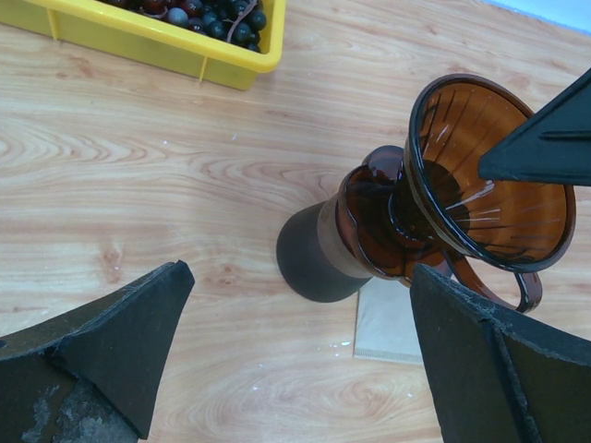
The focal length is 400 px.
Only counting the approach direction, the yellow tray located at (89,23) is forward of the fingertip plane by 252 millimeters.
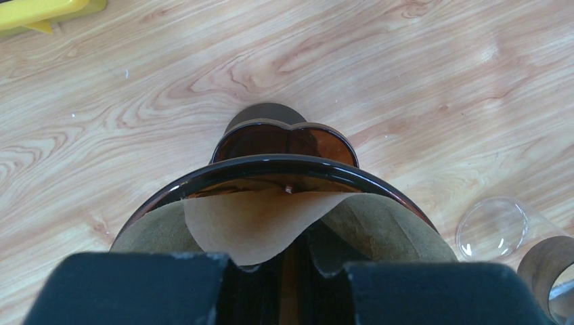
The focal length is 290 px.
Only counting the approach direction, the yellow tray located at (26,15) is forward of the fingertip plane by 119 millimeters.
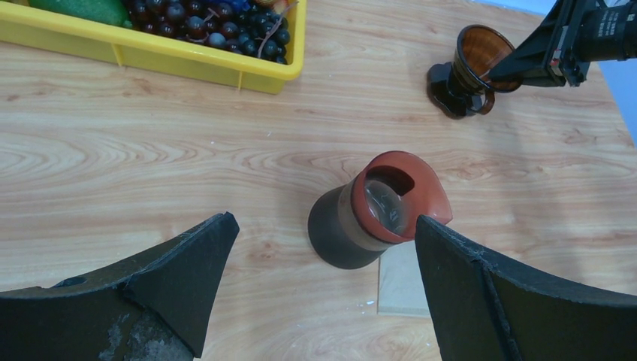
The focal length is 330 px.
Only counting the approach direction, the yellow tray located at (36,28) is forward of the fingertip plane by 220 millimeters.
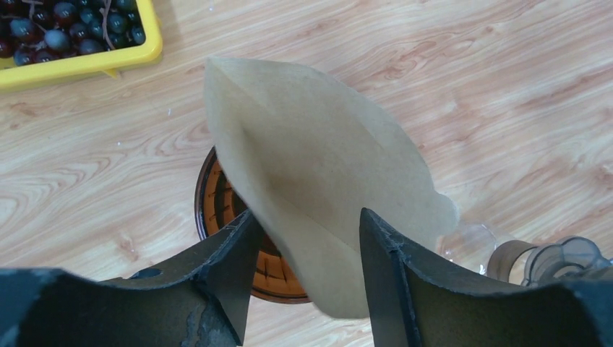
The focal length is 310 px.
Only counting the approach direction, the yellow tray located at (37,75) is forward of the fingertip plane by 159 millimeters.
